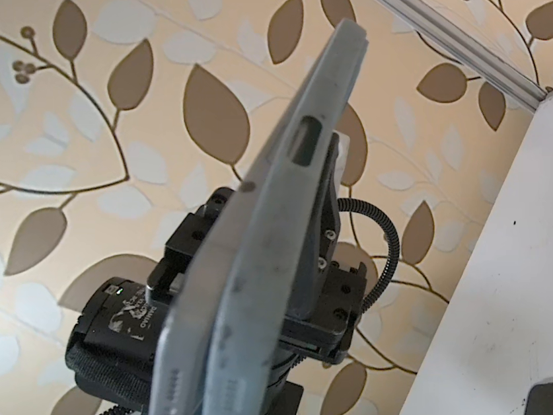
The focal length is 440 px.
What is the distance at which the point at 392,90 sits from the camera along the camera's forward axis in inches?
31.52

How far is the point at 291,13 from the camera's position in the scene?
2.678 feet

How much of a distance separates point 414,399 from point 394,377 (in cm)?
11.8

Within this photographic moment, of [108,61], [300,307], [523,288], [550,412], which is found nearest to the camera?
[300,307]

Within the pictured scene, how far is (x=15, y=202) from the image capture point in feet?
2.689

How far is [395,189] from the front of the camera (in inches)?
31.07

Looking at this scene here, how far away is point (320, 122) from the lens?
0.121m

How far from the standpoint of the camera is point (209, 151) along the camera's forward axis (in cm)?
80.9

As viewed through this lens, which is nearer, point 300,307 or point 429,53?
point 300,307

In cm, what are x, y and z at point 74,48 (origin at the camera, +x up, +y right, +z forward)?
(22.3, -28.2, 82.8)

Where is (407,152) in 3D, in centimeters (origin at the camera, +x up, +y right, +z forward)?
(9.5, 24.1, 79.2)

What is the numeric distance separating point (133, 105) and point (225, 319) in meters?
0.780

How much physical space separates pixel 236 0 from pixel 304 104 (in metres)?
0.759

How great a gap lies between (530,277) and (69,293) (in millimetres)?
682

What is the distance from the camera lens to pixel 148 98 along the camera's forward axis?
2.686 feet

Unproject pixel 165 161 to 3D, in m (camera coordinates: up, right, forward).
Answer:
(0.067, -0.159, 0.812)

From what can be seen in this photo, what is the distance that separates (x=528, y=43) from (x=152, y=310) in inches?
26.99

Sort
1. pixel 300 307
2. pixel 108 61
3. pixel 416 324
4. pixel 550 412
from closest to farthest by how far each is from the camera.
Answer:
1. pixel 300 307
2. pixel 550 412
3. pixel 416 324
4. pixel 108 61

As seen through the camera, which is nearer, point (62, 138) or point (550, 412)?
point (550, 412)

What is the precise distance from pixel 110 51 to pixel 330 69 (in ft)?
2.461

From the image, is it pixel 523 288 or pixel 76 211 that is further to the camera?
pixel 76 211

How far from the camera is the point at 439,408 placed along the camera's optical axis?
556 millimetres

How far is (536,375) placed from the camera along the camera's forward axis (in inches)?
15.18
